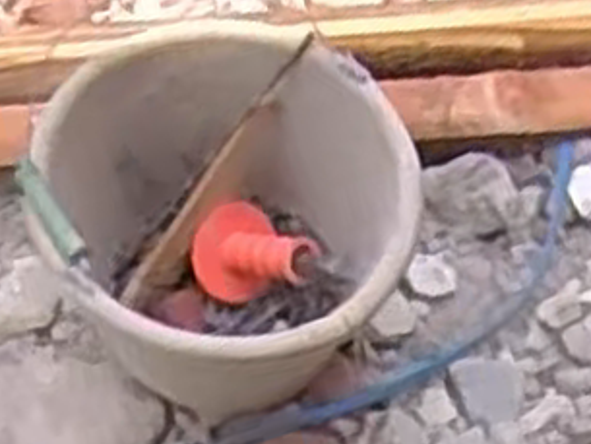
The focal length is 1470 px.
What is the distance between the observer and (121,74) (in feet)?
3.64

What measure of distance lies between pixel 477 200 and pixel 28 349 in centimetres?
38.9

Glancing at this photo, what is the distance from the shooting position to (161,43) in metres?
1.10

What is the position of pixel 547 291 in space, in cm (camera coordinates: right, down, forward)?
(20.7, 5.7, 120.7)

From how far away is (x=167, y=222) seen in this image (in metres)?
1.16

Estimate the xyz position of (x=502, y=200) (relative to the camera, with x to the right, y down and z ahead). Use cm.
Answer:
(17.5, -1.8, 123.7)

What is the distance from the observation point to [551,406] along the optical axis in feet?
3.77

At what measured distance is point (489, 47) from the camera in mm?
1256

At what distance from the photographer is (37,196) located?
99.9cm

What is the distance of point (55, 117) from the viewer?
1133mm

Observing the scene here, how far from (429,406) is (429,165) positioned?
21.3 centimetres

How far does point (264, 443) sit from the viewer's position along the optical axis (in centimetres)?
114.5

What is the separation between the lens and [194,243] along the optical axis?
1137 mm

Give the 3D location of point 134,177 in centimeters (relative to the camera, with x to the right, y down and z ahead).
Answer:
(-12.7, -3.5, 116.0)
